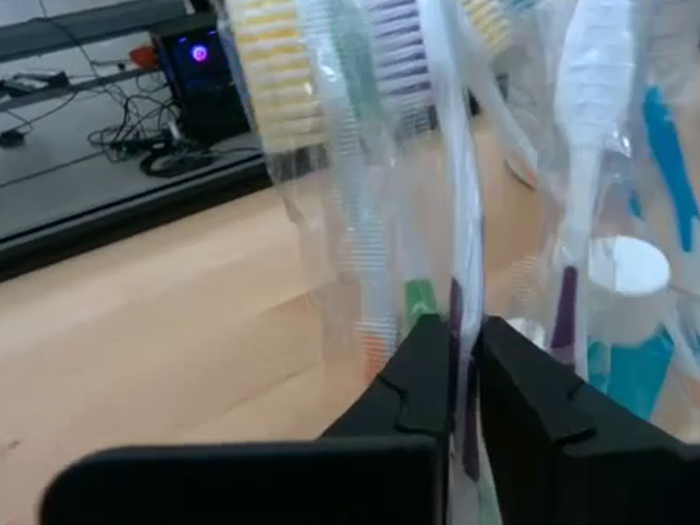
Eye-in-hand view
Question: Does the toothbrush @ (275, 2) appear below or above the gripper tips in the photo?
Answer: above

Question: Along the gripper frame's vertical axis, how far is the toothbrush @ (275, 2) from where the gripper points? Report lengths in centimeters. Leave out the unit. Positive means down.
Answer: -6.5

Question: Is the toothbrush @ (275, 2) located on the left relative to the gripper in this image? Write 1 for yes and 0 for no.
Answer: 1

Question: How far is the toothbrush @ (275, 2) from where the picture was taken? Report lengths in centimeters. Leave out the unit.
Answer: 9.3

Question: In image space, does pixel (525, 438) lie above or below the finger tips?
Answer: below

